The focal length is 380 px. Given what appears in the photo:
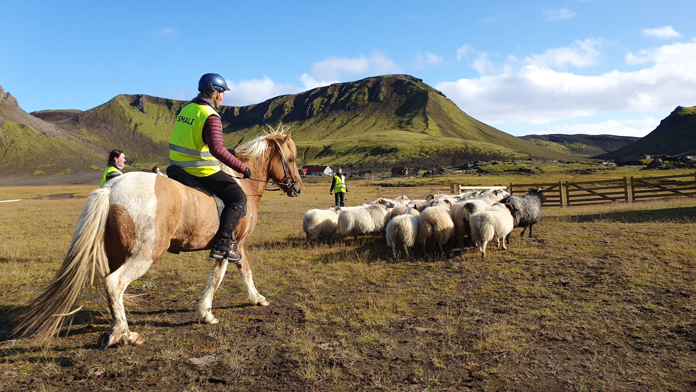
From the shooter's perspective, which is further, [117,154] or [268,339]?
[117,154]

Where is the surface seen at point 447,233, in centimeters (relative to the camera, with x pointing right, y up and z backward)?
(275, -103, -1052)

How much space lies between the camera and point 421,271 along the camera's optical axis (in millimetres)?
8898

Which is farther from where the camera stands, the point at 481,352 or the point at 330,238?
the point at 330,238

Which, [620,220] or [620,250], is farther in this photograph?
[620,220]

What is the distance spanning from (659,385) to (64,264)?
6.50 meters

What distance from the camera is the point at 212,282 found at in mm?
5730

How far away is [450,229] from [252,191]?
20.9 feet

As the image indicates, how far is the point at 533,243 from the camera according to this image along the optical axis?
37.4 ft

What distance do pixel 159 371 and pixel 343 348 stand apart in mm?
2098

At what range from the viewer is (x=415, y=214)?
471 inches

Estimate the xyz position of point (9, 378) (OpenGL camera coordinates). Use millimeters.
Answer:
(-3588, -1928, -4035)

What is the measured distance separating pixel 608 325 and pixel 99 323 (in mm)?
7458

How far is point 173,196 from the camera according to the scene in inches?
188

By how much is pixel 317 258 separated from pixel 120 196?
6372mm

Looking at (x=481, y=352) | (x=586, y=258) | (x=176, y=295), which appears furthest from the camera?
(x=586, y=258)

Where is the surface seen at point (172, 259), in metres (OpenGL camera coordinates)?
(-4.78, -1.73, -10.39)

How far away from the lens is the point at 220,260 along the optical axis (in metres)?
5.79

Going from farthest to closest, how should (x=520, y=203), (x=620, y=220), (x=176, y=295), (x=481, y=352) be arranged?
(x=620, y=220) → (x=520, y=203) → (x=176, y=295) → (x=481, y=352)

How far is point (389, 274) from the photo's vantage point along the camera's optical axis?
870 centimetres

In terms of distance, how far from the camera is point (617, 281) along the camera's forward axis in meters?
7.30

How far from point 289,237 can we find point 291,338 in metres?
8.87

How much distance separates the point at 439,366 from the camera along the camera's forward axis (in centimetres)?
426
